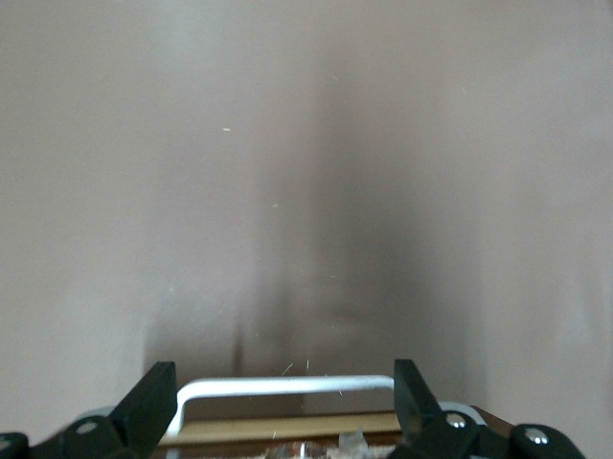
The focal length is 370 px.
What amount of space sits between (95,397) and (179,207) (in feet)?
0.689

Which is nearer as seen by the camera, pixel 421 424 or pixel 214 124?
pixel 421 424

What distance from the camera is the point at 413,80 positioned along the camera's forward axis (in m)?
0.468

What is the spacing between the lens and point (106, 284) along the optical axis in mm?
385

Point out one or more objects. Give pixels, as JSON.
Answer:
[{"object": "handle", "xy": [287, 386]}]

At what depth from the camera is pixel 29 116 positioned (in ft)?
1.294

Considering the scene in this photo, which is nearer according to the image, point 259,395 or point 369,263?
point 259,395

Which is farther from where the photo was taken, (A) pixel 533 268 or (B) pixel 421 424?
(A) pixel 533 268

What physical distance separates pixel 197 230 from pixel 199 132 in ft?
0.370

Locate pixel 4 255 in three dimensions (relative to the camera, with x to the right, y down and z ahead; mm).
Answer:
(-311, 23, 375)

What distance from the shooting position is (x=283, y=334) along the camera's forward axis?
406mm

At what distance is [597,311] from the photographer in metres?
0.465

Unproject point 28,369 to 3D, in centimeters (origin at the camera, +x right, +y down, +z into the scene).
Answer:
(-27.9, 13.5, 36.6)

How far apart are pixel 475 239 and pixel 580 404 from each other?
0.776ft

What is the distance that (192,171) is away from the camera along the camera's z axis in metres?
0.413

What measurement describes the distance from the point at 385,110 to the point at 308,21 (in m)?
0.145

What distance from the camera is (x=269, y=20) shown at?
1.471 ft

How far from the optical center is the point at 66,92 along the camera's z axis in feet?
1.322
